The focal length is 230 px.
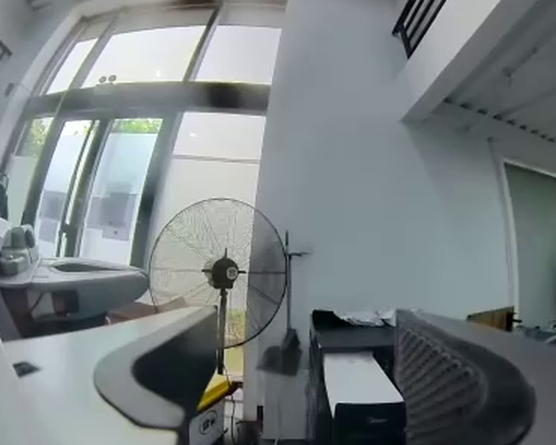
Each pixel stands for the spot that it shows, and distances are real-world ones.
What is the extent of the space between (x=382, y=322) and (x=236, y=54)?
9.331ft

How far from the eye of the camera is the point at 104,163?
1.985 m

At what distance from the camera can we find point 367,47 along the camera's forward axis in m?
1.847

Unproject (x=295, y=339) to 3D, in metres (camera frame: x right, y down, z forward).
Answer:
(0.096, 0.739, 1.364)

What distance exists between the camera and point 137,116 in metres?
2.070

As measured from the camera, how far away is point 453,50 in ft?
3.098

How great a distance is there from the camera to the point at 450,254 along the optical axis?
150.8 cm

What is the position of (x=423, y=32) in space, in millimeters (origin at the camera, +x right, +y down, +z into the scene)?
(1317, -1779, 1441)

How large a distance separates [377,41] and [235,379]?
3.496m

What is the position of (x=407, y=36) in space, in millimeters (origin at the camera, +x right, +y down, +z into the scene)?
(1316, -1940, 1687)

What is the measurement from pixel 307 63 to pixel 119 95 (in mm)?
2026

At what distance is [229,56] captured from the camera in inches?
86.34

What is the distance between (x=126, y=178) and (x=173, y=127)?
0.659m

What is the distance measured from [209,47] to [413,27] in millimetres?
2297

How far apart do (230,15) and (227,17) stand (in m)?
0.051

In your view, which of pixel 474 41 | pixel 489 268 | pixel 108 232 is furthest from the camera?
pixel 108 232

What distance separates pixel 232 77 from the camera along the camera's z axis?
83.75 inches

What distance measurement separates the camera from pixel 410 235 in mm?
1537

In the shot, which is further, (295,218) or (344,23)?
(344,23)

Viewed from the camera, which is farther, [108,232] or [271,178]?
[108,232]

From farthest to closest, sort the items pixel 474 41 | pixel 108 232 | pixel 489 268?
pixel 108 232 > pixel 489 268 > pixel 474 41

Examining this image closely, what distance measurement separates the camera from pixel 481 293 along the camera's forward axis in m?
1.447

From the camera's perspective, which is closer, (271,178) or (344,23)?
(271,178)
